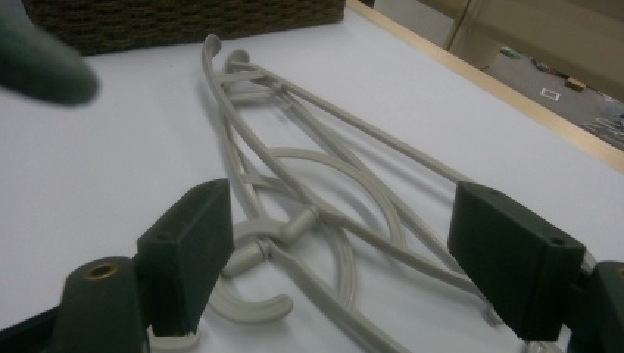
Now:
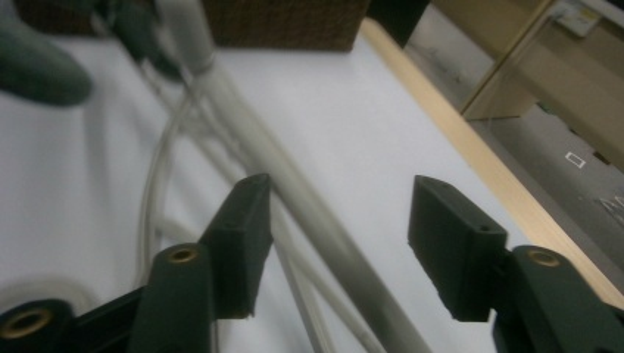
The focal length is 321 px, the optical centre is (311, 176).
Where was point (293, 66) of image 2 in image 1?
[299, 41]
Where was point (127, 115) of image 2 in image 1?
[175, 106]
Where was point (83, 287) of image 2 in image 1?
hidden
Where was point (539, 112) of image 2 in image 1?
[505, 59]
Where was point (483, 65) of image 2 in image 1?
[445, 25]
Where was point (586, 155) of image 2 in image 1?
[559, 87]
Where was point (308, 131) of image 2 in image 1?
[337, 89]
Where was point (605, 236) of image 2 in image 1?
hidden
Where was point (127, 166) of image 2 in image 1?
[196, 146]
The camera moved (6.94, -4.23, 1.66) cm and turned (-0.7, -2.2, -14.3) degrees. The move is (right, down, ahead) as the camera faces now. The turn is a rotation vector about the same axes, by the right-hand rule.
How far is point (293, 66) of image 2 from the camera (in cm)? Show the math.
In image 1: (299, 41)
Lens distortion: small
Without the rotation = (299, 41) rotated by (0.7, 2.2, 14.3) degrees = (346, 39)
Parallax in x = 346 − 293 = 53 px
Pixels from centre = 346 − 311 = 35 px
Depth = (focal length × move right − pixels from centre × move ahead) ÷ parallax = (321 × 6.94 − 35 × 1.66) ÷ 53 = (2227.74 − 58.1) ÷ 53 = 2169.64 ÷ 53 = 40.9 cm
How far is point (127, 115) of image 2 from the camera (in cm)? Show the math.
In image 1: (175, 106)
Lens distortion: small
Without the rotation = (175, 106) rotated by (0.7, 2.2, 14.3) degrees = (210, 73)
Parallax in x = 210 − 127 = 83 px
Pixels from centre = 210 − 311 = -101 px
Depth = (focal length × move right − pixels from centre × move ahead) ÷ parallax = (321 × 6.94 − (-101) × 1.66) ÷ 83 = (2227.74 − (-167.66)) ÷ 83 = 2395.4 ÷ 83 = 28.9 cm
